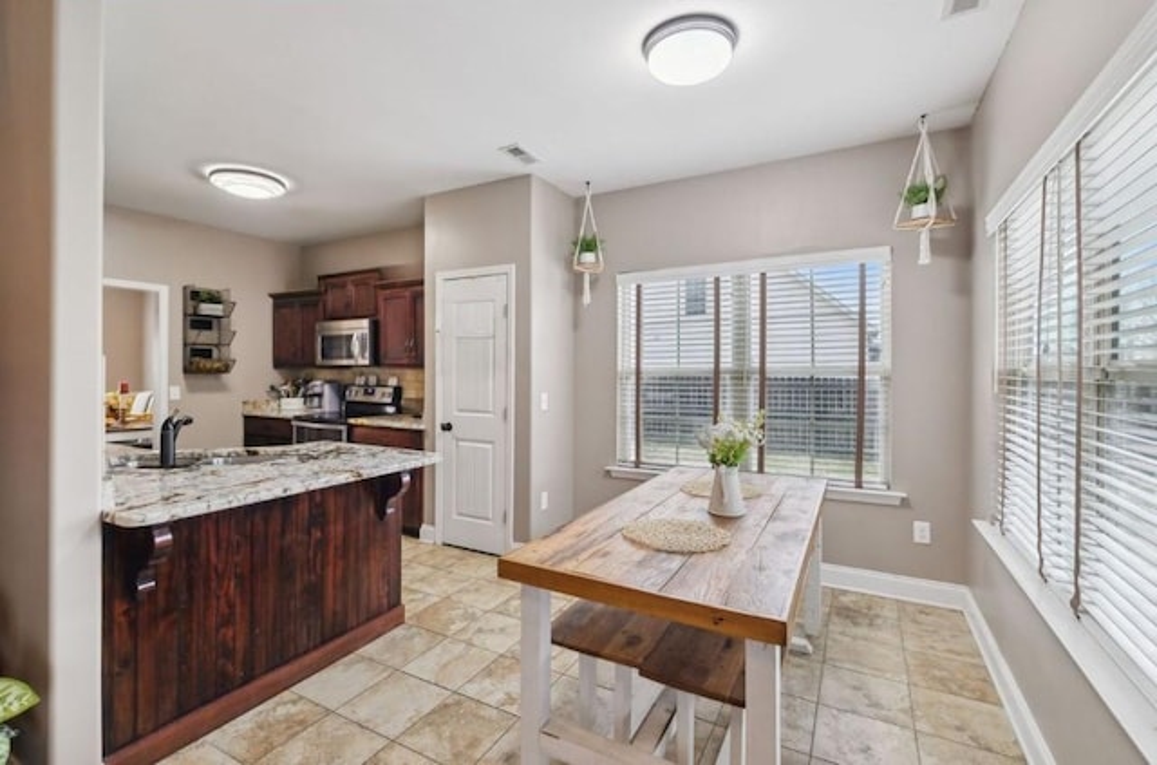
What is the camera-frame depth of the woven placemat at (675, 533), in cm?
171.3
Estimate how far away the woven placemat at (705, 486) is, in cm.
237.9
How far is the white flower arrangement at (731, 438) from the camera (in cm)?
200.2
